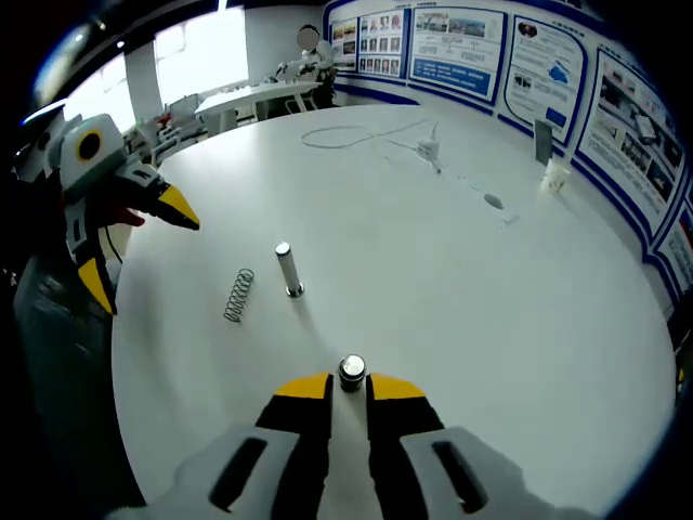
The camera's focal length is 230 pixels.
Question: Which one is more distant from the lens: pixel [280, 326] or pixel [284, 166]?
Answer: pixel [284, 166]

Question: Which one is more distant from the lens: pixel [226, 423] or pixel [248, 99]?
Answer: pixel [248, 99]

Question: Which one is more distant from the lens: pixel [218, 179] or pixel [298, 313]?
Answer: pixel [218, 179]

